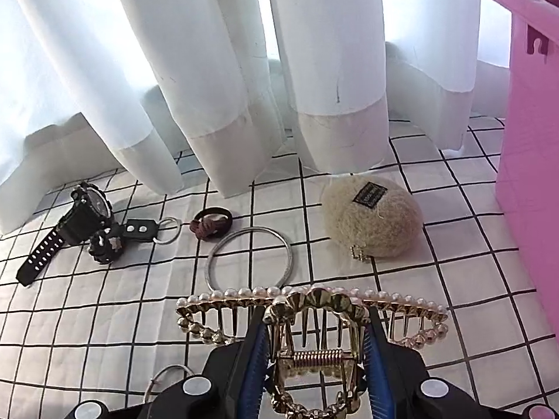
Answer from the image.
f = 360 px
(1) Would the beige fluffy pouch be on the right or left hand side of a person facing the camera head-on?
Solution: left
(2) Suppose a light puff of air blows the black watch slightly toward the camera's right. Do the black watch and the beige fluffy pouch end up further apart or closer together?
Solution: closer together
